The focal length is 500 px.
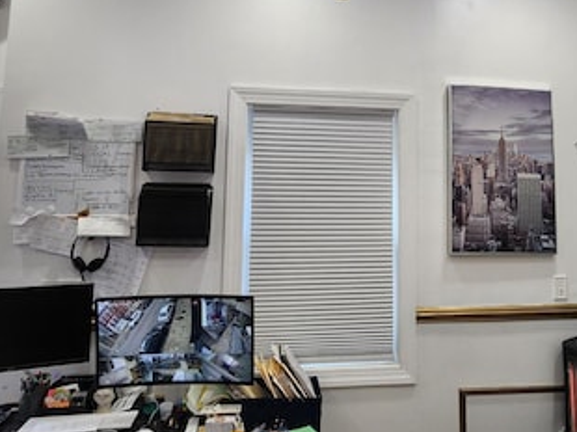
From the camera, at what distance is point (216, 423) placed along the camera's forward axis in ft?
7.08

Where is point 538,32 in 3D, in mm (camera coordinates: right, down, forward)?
(1445, -1057, 2643)

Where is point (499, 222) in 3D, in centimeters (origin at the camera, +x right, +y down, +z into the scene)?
(115, 3, 262)

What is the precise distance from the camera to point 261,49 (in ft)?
8.42

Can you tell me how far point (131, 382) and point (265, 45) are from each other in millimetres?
1686

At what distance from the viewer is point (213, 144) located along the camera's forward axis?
2456 millimetres

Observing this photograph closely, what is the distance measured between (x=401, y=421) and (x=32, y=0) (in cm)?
276

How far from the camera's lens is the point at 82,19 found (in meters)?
2.53

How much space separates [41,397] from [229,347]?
32.4 inches

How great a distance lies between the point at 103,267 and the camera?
2533mm

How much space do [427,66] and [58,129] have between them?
1.88 m

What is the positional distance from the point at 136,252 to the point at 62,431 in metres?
0.76

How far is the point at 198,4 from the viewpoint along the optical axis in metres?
2.55

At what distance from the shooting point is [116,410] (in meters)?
2.35

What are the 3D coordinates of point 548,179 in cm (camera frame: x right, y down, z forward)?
(145, -20, 264)

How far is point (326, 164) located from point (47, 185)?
4.35ft

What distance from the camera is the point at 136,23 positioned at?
8.34 ft

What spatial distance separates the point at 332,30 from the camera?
2585mm
